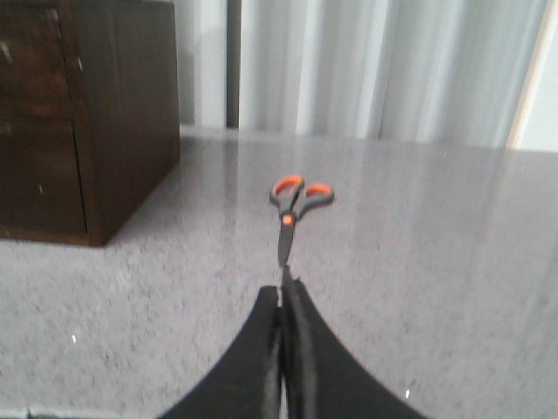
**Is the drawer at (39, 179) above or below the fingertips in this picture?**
Above.

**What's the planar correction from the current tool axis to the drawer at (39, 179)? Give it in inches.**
Left by 8.2 inches, down by 1.7 inches.

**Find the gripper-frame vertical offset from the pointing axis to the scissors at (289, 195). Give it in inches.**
Down by 4.2 inches.

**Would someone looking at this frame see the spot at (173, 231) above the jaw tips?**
Yes.

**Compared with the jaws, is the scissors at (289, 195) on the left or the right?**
Right.

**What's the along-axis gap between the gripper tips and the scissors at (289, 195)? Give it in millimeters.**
389 millimeters.

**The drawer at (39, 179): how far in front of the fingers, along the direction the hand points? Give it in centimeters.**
25.5 centimeters.

